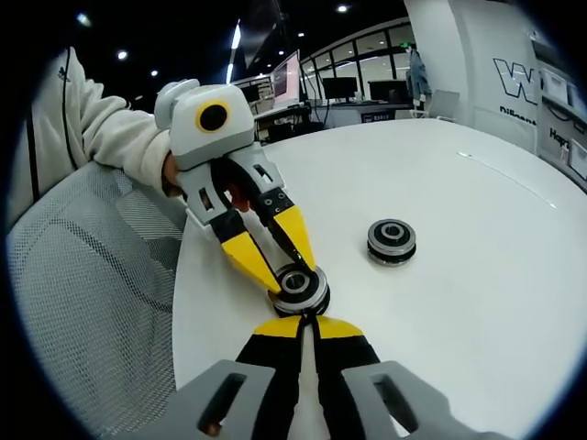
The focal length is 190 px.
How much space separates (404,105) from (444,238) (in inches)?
96.57

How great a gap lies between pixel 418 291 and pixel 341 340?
8.0 centimetres

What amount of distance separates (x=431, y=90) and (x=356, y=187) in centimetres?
243.7

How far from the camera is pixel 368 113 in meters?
1.83

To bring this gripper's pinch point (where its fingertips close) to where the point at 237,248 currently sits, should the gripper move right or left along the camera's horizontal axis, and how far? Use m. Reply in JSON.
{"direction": "left", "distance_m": 0.048}

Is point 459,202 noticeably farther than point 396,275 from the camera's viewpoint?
Yes

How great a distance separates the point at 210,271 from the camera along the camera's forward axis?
0.583 ft

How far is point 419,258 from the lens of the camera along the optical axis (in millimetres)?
142

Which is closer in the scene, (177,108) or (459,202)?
(177,108)

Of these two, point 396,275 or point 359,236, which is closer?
point 396,275

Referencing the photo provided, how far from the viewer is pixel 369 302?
124 mm

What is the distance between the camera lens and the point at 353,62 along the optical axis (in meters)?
3.12

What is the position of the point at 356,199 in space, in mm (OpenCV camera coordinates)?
(67, -32, 235)

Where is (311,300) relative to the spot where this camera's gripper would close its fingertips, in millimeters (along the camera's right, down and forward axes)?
(1, -15, -10)

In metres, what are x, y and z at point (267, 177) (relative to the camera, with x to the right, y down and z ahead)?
(-0.029, -0.039, 0.153)

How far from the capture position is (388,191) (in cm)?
23.7

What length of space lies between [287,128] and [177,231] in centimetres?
359.1

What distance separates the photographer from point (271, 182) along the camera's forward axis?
151mm

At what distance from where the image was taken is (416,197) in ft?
0.70

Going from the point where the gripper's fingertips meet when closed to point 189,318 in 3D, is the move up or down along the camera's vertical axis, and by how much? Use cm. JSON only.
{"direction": "down", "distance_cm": 1.9}

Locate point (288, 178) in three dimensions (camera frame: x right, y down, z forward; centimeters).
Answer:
(-2.4, -8.1, 32.7)

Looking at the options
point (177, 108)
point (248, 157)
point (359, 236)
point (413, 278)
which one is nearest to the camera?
point (177, 108)

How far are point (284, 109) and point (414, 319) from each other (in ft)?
2.47

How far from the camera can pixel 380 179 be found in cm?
26.9

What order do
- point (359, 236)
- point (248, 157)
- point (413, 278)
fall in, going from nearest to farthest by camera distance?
point (413, 278) → point (248, 157) → point (359, 236)

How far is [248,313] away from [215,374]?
91mm

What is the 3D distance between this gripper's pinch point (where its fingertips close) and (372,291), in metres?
0.05
